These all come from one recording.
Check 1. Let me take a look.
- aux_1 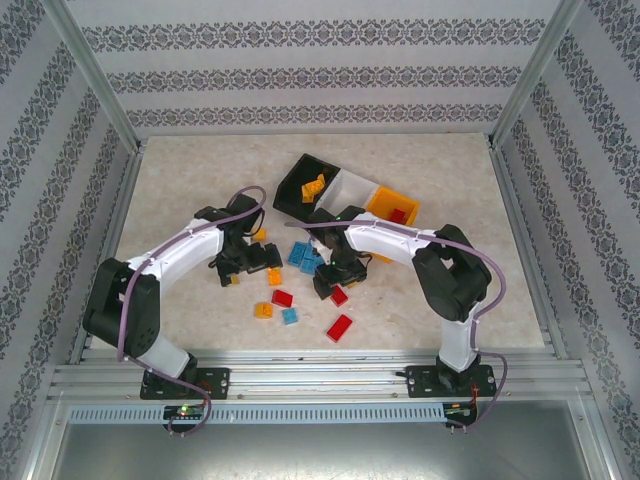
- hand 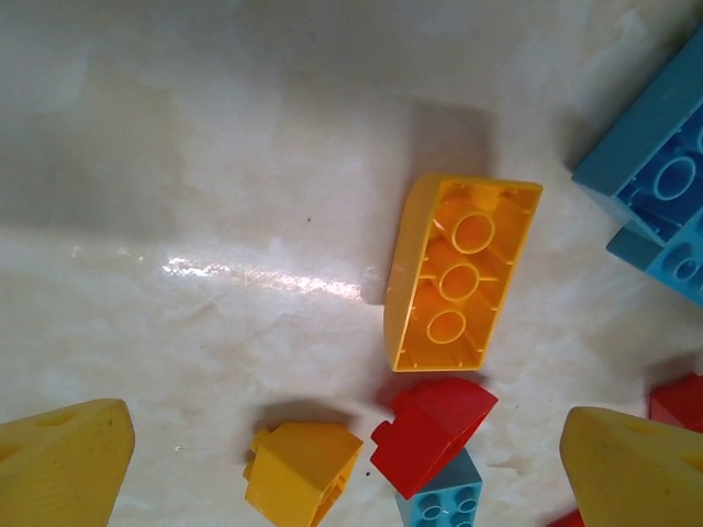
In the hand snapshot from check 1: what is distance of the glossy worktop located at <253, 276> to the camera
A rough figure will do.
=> 14 cm or so.
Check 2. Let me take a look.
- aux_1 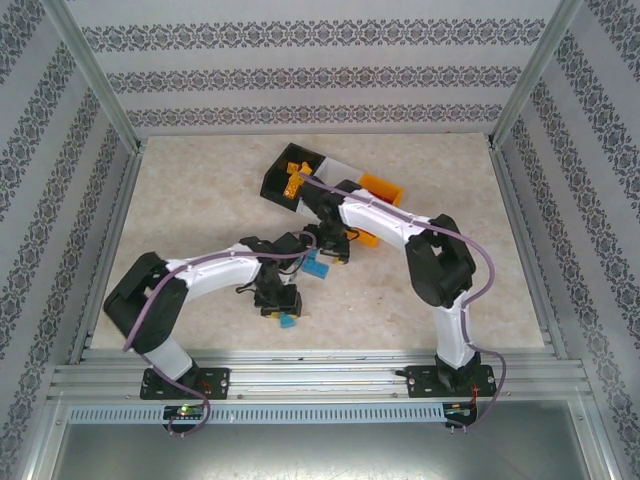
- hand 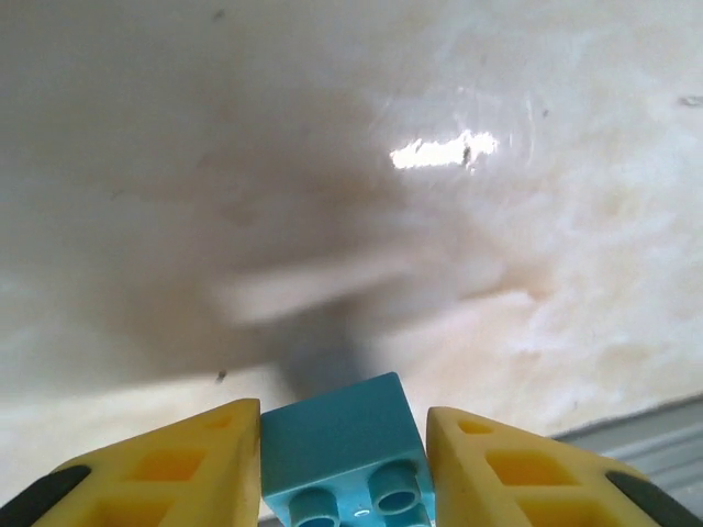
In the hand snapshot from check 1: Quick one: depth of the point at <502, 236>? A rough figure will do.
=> About 13 cm from the camera.
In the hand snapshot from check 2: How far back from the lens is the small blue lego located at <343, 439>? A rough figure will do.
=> Roughly 8 cm from the viewpoint.
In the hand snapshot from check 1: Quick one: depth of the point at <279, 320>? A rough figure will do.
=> Its depth is about 15 cm.
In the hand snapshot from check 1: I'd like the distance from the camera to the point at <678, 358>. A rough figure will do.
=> Roughly 20 cm from the viewpoint.
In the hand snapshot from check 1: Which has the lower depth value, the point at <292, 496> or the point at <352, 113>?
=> That would be the point at <352, 113>.
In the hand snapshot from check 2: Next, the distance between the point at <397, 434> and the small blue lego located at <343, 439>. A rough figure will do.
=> Approximately 1 cm.
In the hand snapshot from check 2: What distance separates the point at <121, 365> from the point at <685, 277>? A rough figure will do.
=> Around 15 cm.
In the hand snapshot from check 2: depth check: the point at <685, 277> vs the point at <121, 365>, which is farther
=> That would be the point at <685, 277>.
